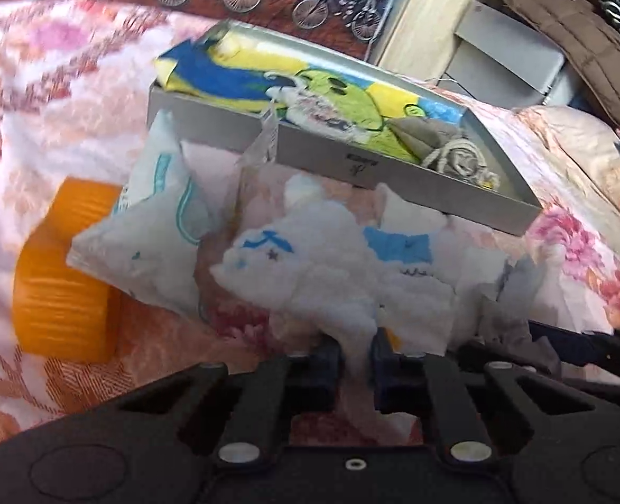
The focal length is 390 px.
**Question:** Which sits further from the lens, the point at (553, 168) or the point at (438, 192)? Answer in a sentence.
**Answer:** The point at (553, 168) is further.

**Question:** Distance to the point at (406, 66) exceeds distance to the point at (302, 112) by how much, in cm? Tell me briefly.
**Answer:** Around 73.0 centimetres deeper.

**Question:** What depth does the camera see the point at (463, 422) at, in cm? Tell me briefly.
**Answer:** Approximately 6.6 centimetres.

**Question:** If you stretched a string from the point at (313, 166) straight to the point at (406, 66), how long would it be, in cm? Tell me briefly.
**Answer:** 96.0 centimetres

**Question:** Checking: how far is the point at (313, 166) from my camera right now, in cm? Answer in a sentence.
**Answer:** The depth is 28.3 centimetres.

